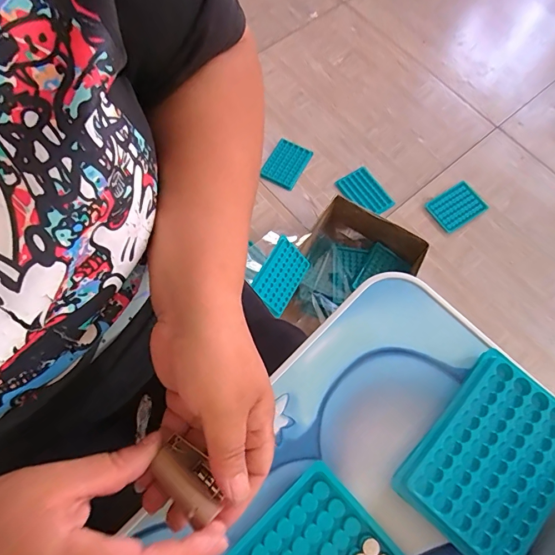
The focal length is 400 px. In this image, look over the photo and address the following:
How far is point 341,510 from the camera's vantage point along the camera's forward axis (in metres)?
0.27

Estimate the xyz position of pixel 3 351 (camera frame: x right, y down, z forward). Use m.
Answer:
(-0.132, 0.036, 0.194)

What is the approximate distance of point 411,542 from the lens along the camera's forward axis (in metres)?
0.27

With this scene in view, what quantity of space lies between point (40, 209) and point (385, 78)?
109.8cm

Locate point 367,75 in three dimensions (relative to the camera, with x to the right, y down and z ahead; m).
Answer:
(0.243, -0.543, 1.081)

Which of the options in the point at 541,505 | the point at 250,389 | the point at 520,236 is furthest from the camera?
the point at 520,236

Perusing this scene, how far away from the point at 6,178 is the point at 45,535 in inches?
6.25

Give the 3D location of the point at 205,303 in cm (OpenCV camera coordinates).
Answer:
(-4.1, 1.5, 22.8)

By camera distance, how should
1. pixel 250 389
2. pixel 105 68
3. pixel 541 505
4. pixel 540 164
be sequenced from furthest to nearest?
pixel 540 164
pixel 541 505
pixel 250 389
pixel 105 68

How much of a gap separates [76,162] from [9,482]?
0.17 meters

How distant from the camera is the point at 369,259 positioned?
866mm

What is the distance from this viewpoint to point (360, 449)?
293 mm

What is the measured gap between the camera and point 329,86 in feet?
3.54

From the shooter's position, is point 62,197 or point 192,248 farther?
point 192,248

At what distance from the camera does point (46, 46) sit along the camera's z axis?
167mm

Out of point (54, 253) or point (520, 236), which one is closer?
point (54, 253)

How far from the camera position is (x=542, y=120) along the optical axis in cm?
109.8

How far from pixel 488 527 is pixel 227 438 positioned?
0.629 feet

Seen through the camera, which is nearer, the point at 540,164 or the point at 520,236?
the point at 520,236

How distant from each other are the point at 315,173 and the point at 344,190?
0.09 metres

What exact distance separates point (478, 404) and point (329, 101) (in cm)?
95.6

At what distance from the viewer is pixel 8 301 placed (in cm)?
18.9

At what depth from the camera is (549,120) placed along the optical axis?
1.09 meters
